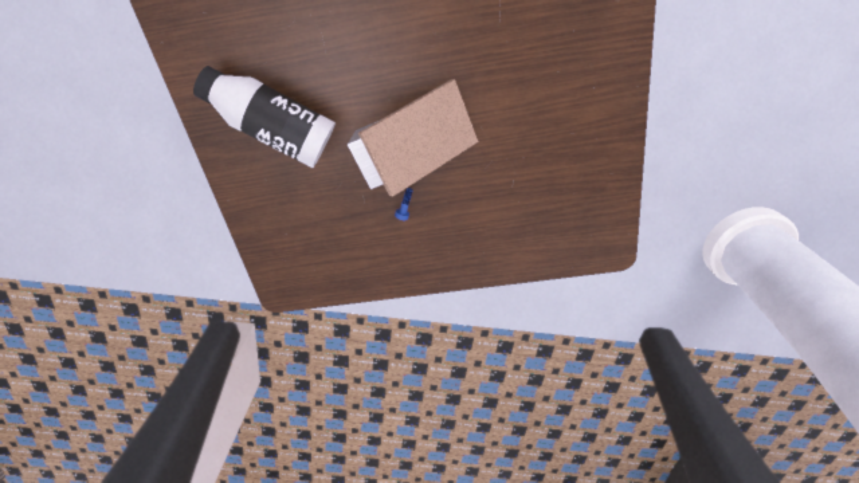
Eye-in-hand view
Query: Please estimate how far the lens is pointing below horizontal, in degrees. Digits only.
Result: 60
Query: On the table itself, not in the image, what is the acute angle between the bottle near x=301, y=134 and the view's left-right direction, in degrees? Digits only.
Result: 30
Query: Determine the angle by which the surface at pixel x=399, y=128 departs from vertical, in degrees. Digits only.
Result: 57
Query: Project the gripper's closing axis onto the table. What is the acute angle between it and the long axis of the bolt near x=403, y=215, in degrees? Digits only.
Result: 74
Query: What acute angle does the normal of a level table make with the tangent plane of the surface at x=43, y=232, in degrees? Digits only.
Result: 90
